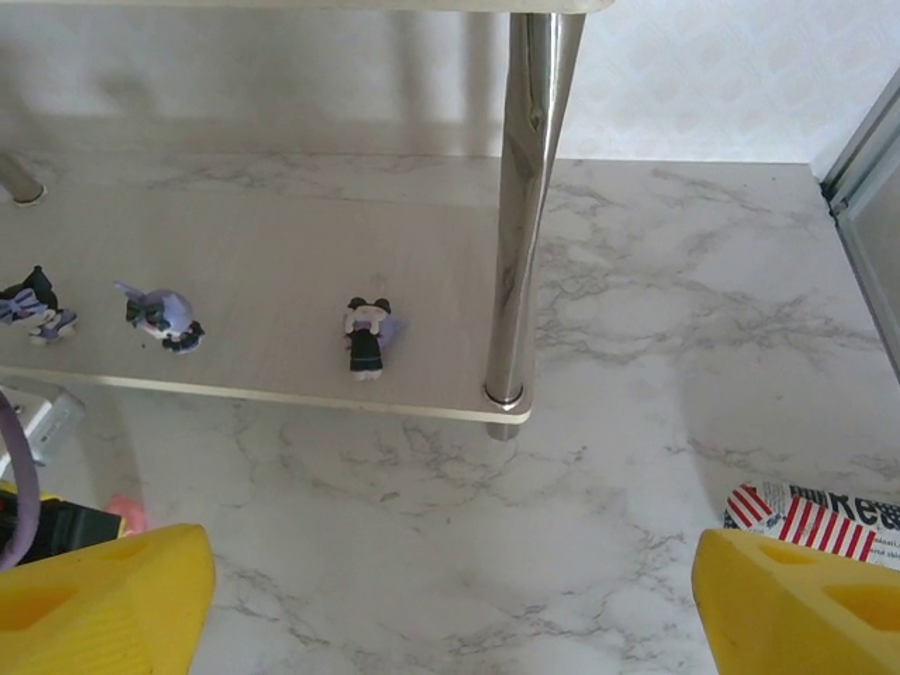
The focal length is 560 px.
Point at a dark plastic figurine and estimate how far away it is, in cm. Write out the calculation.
Location: (30, 303)
Opposite edges: (13, 285), (55, 341)
Size in the image = sqrt((55 - 13)**2 + (341 - 285)**2) = 70 px
Real size ~ 5.0 cm
Distance = focal length * real size / size in the image = 560 * 5.0 / 70 = 40.0 cm
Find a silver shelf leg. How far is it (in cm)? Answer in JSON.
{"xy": [544, 41], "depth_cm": 17.3}
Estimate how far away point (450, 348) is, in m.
0.416
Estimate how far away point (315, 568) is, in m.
0.397
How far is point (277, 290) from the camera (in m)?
0.450
